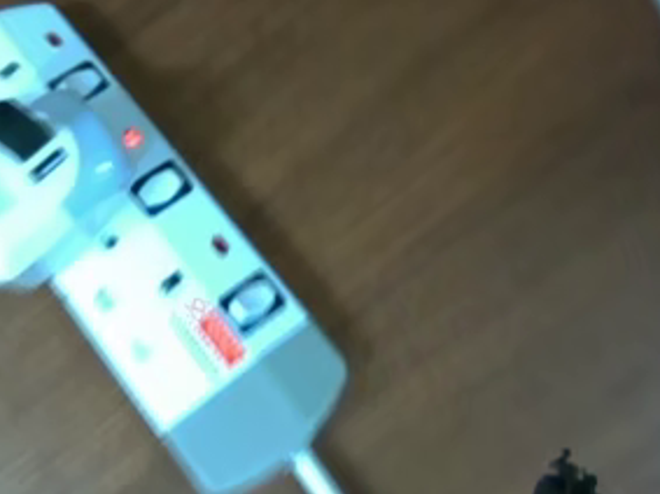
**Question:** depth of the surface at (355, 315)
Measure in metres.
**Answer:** 0.289 meters

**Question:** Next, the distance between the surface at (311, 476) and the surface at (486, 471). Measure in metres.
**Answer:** 0.060 meters

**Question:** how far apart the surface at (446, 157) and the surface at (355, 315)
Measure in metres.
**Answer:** 0.068 meters

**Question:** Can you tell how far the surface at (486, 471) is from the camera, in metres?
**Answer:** 0.280 meters

